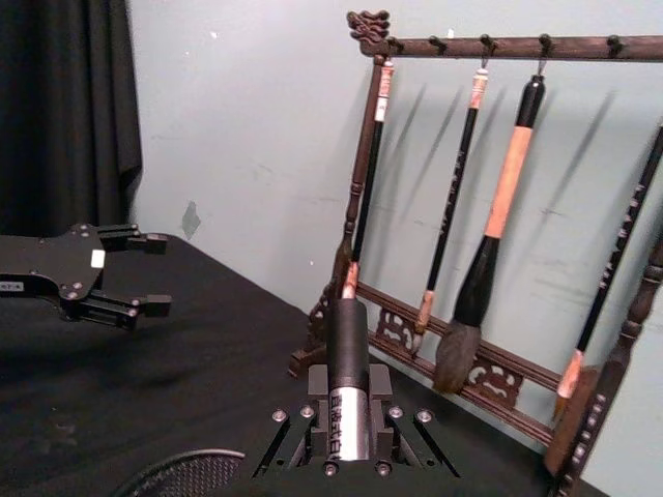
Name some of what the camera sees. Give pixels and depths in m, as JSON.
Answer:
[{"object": "marker", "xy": [349, 343], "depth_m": 0.159}]

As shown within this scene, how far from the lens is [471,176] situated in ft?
1.271

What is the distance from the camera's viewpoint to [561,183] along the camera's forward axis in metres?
0.335

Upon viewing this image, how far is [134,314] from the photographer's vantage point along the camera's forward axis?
0.987ft

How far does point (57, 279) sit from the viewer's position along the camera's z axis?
0.977 ft

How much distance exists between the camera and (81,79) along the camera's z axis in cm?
82.3

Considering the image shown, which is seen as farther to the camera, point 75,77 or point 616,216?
point 75,77

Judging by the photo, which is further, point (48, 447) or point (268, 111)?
point (268, 111)

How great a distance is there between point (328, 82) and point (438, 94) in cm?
15.6

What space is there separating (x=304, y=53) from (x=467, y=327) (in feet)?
1.317

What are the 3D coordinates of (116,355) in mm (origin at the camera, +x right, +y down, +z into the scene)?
(-220, 111, 420)

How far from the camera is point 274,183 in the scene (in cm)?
59.4

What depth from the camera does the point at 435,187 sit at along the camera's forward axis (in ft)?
1.364

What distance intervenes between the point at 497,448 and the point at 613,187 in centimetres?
24.6

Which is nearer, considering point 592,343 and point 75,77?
point 592,343

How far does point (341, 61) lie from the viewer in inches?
19.04

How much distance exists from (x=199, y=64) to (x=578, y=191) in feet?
2.058

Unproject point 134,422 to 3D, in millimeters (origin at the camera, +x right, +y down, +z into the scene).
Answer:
(-162, 145, 337)
